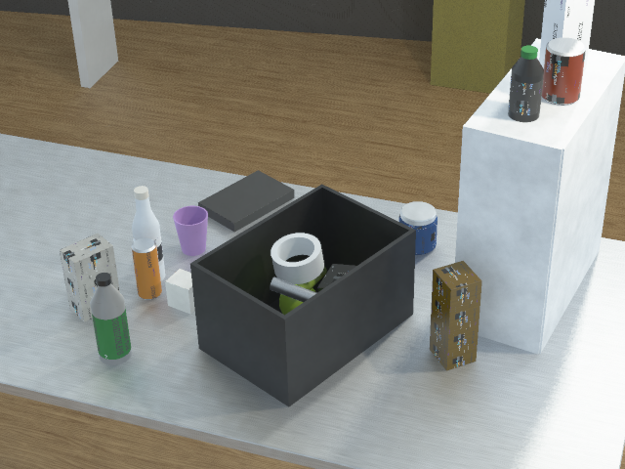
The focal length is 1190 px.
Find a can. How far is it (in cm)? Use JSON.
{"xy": [563, 70], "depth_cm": 222.2}
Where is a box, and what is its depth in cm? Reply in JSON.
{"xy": [455, 315], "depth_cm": 230.6}
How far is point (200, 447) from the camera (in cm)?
351.8
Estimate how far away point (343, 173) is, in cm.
473.2
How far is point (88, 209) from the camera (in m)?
2.887
